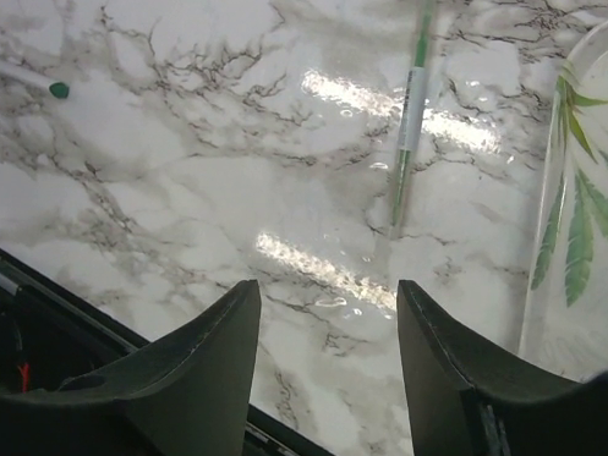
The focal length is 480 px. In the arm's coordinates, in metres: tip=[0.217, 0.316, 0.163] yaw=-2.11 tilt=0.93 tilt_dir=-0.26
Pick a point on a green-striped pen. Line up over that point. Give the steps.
Green-striped pen: at (410, 105)
Going straight down, the gripper lands at: (423, 264)
Error right in the picture ≈ -0.007 m
Error up in the picture ≈ 0.095 m
Picture right, in the arm's axes = (cos(yaw), sin(yaw)) = (cos(-2.11), sin(-2.11)) = (-0.513, -0.858)
Picture up, in the arm's axes = (-sin(yaw), cos(yaw)) = (0.858, -0.513)
Move = error right · picture right + error up · picture up = -0.007 · (-0.513, -0.858) + 0.095 · (0.858, -0.513) = (0.085, -0.043) m
Goal = tip + move = (0.217, 0.316) + (0.085, -0.043) = (0.302, 0.273) m
Distance to move = √(0.085² + (-0.043)²) = 0.095 m
Lined up already (within 0.02 m)? 0.095 ≥ 0.02, so no
